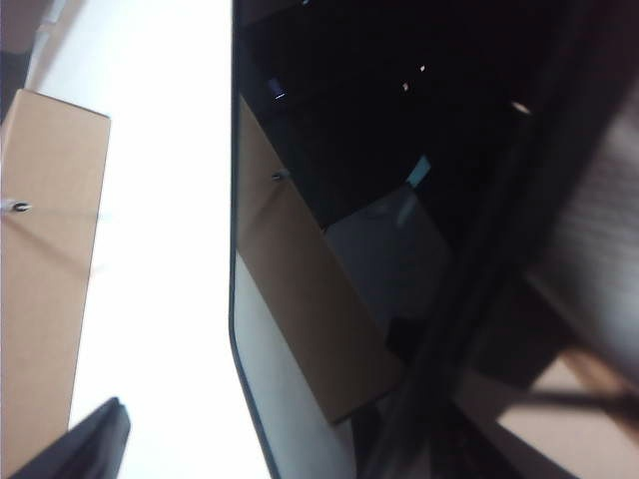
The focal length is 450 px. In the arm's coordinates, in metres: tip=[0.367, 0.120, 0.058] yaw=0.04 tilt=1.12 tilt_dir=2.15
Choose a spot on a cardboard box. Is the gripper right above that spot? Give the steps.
Cardboard box: pixel (54, 140)
Where the gripper would land: (389, 413)
Gap right in the image ~ -0.284 m
Gap up in the image ~ 0.184 m
Image right, in the arm's axes = (cos(yaw), sin(yaw)) = (cos(0.04), sin(0.04)) = (0.999, 0.040)
Image up, in the arm's axes = (-sin(yaw), cos(yaw)) = (-0.040, 0.999)
Move = gap right * image right + gap up * image up = -0.284 * (0.999, 0.040) + 0.184 * (-0.040, 0.999) = (-0.291, 0.172) m
New position = tip + move = (0.367, 0.120) + (-0.291, 0.172) = (0.076, 0.292) m
Length of the move = sqrt((-0.291)**2 + 0.172**2) = 0.338 m
Lined up (within 0.02 m)? 0.338 >= 0.02, so no
